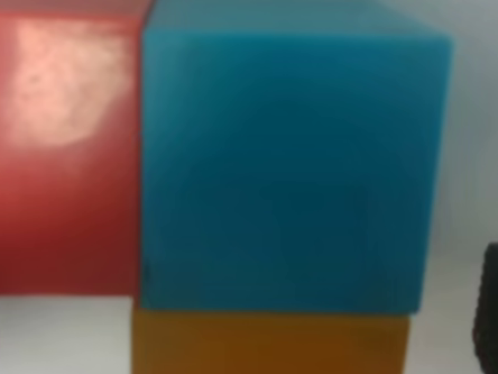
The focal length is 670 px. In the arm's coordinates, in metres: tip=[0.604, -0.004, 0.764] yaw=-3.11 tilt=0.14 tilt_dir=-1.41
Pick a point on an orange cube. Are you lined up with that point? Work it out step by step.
Orange cube: at (268, 347)
Spot straight below the gripper: (224, 288)
Error right in the picture ≈ 0.007 m
Error up in the picture ≈ -0.002 m
Picture right, in the arm's axes = (cos(yaw), sin(yaw)) = (cos(-3.11), sin(-3.11)) = (-1.000, -0.032)
Picture up, in the arm's axes = (-sin(yaw), cos(yaw)) = (0.032, -1.000)
Move = error right × picture right + error up × picture up = 0.007 × (-1.000, -0.032) + (-0.002) × (0.032, -1.000) = (-0.007, 0.002) m
New position = tip + move = (0.604, -0.004) + (-0.007, 0.002) = (0.597, -0.002) m
Distance to move = √((-0.007)² + 0.002²) = 0.007 m
Lined up (within 0.02 m)? 0.007 < 0.02, so yes
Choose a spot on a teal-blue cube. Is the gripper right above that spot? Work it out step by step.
Teal-blue cube: at (285, 156)
Spot straight below the gripper: (224, 288)
Error right in the picture ≈ 0.008 m
Error up in the picture ≈ 0.030 m
Picture right, in the arm's axes = (cos(yaw), sin(yaw)) = (cos(-3.11), sin(-3.11)) = (-1.000, -0.032)
Picture up, in the arm's axes = (-sin(yaw), cos(yaw)) = (0.032, -1.000)
Move = error right × picture right + error up × picture up = 0.008 × (-1.000, -0.032) + 0.030 × (0.032, -1.000) = (-0.007, -0.030) m
New position = tip + move = (0.604, -0.004) + (-0.007, -0.030) = (0.597, -0.034) m
Distance to move = √((-0.007)² + (-0.030)²) = 0.031 m
Lined up (within 0.02 m)? 0.031 ≥ 0.02, so no
